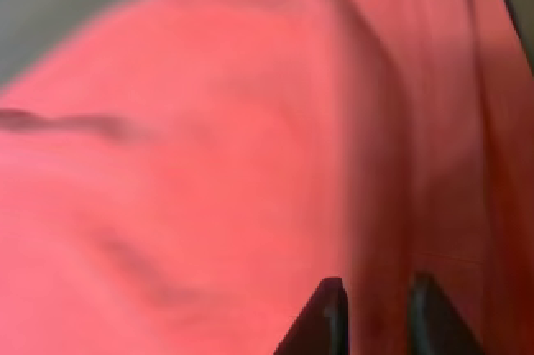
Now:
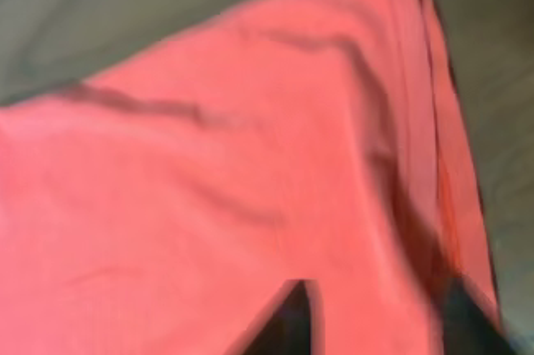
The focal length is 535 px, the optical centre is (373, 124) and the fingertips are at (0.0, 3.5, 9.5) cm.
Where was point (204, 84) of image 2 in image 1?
[132, 86]
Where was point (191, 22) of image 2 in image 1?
out of view
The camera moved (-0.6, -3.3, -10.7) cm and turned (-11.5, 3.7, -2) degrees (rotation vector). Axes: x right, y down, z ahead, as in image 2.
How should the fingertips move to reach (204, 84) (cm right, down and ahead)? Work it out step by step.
Match in image 1: (132, 86)
Lens distortion: small
Corrected for the turn = (132, 86) rotated by (11.5, -3.7, 2) degrees = (82, -38)
Disparity in x = 82 - 204 = -122 px
Pixels from centre = 82 - 373 = -291 px
Depth = (focal length × move right - pixels from centre × move ahead) / disparity = (535 × (-0.6) - (-291) × (-10.7)) / (-122) = (-321 - 3113.7) / (-122) = -3434.7 / (-122) = 28.2 cm
Right of the camera = (x - centre x) × depth / focal length = (204 - 373) × 28.2 / 535 = -8.9 cm
Down from the camera = (y - centre y) × depth / focal length = (84 - 124) × 28.2 / 535 = -2.1 cm
Offset = (right, down, depth) - fingertips = (-8.9, -2.1, 28.2) - (0.0, 3.5, 9.5) = (-8.9, -5.6, 18.7) cm
Would closing now pinch that exact spot? no
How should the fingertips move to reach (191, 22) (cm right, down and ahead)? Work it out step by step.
Match in image 1: out of view, so can't triangulate
Depth ≈ 29.3 cm
Right of the camera = (x - centre x) × depth / focal length = (191 - 373) × 29.3 / 535 = -10.0 cm
Down from the camera = (y - centre y) × depth / focal length = (22 - 124) × 29.3 / 535 = -5.6 cm
Offset = (right, down, depth) - fingertips = (-10.0, -5.6, 29.3) - (0.0, 3.5, 9.5) = (-10.0, -9.1, 19.8) cm
Would closing now pinch that exact spot? no
